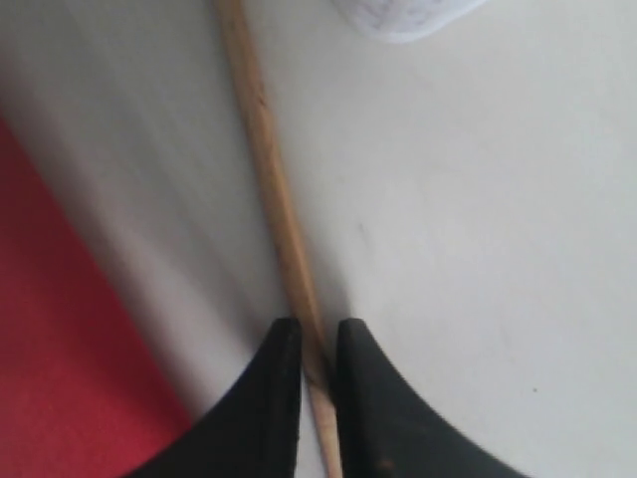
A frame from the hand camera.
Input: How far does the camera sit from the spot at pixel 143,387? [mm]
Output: Roughly 117 millimeters from the viewpoint.
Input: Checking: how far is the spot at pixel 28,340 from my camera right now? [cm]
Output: Roughly 11.5 centimeters.
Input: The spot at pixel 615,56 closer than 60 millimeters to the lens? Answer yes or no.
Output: No.
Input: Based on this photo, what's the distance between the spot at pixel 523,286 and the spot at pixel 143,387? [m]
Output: The distance is about 0.095 meters.
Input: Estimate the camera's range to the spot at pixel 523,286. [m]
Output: Roughly 0.123 meters from the viewpoint.
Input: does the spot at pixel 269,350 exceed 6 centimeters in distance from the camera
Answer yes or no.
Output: Yes.
